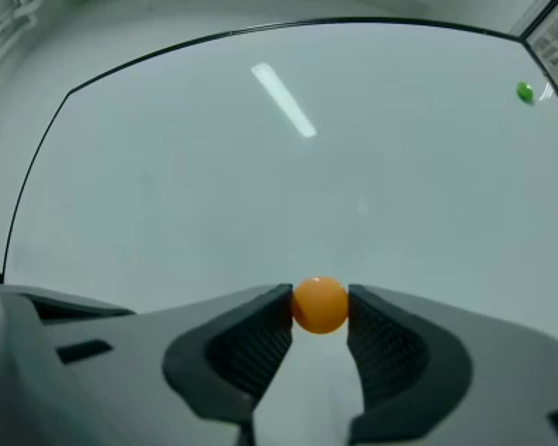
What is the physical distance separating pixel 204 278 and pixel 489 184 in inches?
11.47

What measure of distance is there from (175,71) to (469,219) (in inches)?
18.15

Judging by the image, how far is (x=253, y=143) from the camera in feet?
0.724

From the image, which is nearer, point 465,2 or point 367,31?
point 367,31

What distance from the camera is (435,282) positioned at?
150 millimetres

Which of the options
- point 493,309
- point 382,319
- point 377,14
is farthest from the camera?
point 377,14

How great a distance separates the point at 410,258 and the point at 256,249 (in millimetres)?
134

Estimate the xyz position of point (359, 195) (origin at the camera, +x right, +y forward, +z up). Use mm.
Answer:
(72, 181, 23)

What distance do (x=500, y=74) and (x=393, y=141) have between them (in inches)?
8.86

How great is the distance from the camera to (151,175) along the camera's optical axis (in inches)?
9.84

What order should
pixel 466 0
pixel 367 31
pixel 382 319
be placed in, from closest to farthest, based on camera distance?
pixel 382 319 < pixel 367 31 < pixel 466 0

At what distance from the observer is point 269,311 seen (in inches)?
3.75

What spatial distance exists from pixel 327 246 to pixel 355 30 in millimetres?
316

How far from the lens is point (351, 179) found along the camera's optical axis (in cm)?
18.5

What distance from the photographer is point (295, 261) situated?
7.31 inches

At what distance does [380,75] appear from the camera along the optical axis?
0.197 meters

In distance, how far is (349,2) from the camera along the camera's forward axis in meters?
1.059

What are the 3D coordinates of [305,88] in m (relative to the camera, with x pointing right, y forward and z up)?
(0.028, 0.220, 0.160)

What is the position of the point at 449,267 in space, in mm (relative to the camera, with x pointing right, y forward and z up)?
(141, 148, -45)

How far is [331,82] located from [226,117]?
0.445 feet

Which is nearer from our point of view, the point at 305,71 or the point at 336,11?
the point at 305,71

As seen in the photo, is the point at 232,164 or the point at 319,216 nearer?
the point at 319,216

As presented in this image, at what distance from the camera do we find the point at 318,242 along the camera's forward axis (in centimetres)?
18.4
